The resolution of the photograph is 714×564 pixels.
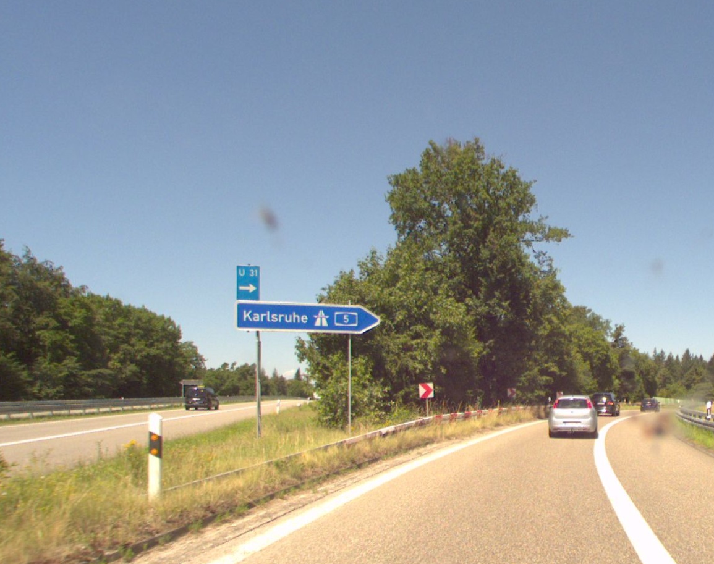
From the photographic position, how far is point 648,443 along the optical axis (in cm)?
1595

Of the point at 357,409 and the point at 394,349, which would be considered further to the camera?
the point at 394,349

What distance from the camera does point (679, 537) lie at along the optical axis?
525 cm

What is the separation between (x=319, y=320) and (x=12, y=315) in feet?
258

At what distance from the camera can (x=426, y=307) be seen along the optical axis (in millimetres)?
27204

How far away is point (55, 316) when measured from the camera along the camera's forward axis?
90.2 metres

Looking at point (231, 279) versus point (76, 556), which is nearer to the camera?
point (76, 556)

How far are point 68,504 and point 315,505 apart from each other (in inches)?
108

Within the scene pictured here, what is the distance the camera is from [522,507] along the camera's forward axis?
7.04 m

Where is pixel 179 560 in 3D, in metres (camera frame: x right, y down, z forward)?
(-1.52, 2.40, 5.45)

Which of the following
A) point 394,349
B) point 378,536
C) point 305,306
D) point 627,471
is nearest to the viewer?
point 378,536

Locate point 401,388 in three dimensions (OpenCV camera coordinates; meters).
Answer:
(1.95, 4.48, 25.84)

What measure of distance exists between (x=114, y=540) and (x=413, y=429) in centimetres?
1111

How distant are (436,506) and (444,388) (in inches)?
726

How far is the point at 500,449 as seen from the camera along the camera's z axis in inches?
576

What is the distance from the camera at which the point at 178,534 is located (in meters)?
6.36

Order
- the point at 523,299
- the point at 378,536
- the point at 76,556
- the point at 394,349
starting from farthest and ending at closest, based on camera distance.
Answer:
the point at 523,299
the point at 394,349
the point at 378,536
the point at 76,556

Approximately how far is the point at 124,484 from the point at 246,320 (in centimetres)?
1090

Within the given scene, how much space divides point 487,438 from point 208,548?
527 inches

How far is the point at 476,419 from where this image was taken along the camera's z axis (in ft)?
72.4

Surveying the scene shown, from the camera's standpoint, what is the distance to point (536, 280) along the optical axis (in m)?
31.0

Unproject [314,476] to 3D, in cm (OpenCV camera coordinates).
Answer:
(-66, 307, 974)
